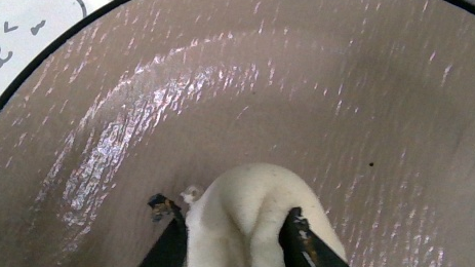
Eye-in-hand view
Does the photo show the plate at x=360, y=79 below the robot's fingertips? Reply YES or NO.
NO.

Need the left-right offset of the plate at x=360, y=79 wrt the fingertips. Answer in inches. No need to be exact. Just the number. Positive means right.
+2

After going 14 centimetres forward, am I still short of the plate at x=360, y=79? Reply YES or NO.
NO.

